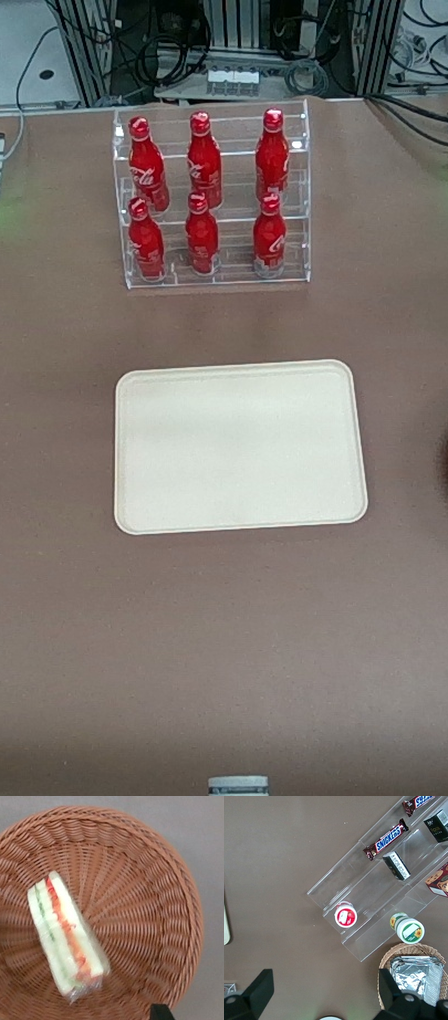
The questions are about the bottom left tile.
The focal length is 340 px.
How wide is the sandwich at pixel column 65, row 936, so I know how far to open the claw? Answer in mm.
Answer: About 53 millimeters.
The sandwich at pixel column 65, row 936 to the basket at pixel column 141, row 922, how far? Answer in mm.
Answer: Roughly 123 millimeters.
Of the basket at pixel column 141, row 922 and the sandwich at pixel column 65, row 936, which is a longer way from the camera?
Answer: The basket is further away.
